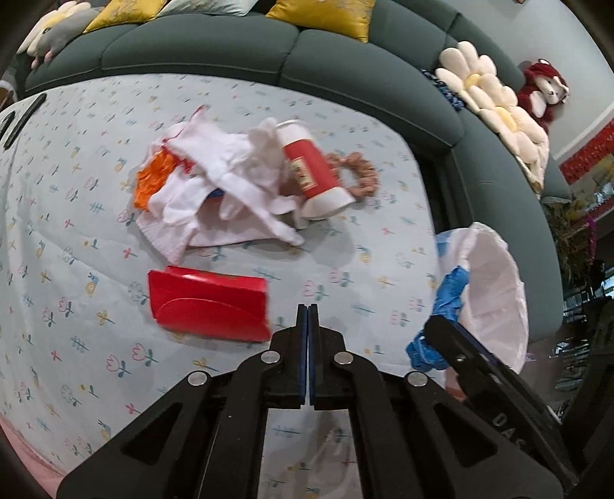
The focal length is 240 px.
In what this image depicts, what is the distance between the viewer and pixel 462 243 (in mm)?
265

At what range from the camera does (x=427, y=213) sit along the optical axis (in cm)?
30.1

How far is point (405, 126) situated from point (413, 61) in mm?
557

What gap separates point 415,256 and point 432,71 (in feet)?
4.008

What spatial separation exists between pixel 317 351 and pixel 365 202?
21.9 cm

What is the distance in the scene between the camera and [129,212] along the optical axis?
18.0 centimetres

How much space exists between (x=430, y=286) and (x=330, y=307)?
0.441ft

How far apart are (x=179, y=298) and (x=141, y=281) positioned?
0.199ft

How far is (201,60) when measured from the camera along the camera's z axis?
0.490 metres

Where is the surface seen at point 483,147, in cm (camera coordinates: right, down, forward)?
(67.4, -39.1, 65.8)

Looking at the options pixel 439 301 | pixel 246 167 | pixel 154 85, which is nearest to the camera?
pixel 439 301

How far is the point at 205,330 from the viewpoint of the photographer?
0.152 meters

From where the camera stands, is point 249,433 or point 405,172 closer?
point 249,433

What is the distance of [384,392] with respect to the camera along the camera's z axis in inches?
2.32

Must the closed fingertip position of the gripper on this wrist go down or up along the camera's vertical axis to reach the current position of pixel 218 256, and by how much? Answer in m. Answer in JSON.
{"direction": "up", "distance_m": 0.028}

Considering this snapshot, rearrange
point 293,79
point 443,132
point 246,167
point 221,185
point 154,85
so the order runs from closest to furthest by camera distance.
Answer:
point 221,185 < point 246,167 < point 154,85 < point 293,79 < point 443,132

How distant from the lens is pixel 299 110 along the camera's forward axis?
30.5cm

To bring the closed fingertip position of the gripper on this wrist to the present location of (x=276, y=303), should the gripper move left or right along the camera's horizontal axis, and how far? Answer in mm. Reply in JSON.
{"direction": "left", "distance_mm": 26}

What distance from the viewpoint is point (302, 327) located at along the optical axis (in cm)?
9.9

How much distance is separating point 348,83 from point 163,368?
78.2 centimetres

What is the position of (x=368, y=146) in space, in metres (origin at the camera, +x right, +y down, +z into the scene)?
(0.089, -0.151, 0.318)

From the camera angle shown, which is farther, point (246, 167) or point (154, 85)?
point (154, 85)

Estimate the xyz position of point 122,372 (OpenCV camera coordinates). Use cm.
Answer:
(-15.1, 10.0, 12.8)

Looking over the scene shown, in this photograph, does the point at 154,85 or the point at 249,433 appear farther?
the point at 154,85

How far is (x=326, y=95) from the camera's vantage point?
618 millimetres

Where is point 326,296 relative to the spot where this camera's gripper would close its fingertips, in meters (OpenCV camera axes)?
(0.017, 0.008, 0.081)

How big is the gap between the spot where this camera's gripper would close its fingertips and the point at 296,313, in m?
0.070
